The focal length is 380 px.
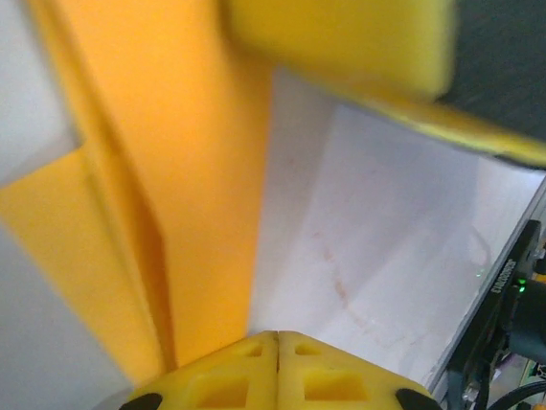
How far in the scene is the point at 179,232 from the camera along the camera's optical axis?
7.1 centimetres

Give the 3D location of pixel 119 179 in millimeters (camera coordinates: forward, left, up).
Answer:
(61, 25, 4)

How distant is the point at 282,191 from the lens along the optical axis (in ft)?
0.30

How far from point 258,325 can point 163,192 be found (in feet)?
0.15

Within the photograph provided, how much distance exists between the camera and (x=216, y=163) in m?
0.07

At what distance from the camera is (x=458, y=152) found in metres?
0.17

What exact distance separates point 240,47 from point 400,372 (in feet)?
0.56

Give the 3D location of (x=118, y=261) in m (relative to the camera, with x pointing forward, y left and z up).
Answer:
(0.064, 0.026, -0.010)

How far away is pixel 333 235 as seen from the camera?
4.42 inches

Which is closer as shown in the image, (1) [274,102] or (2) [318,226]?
(1) [274,102]

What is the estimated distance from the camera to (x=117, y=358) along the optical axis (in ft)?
0.22

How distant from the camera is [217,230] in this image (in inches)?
3.08

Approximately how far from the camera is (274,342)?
83mm

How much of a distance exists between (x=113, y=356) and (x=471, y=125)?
6.9cm

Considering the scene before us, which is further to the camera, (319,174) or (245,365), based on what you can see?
(319,174)

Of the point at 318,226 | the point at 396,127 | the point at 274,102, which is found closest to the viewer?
the point at 274,102

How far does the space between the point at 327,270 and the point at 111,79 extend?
80mm

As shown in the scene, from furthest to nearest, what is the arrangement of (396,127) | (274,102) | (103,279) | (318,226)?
(396,127) > (318,226) > (274,102) > (103,279)

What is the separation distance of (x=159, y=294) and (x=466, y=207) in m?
0.18

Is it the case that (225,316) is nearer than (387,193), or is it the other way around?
(225,316)

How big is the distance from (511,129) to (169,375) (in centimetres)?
6.9

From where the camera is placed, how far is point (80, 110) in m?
0.06

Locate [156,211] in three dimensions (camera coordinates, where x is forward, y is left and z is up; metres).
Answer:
(0.067, 0.021, -0.001)
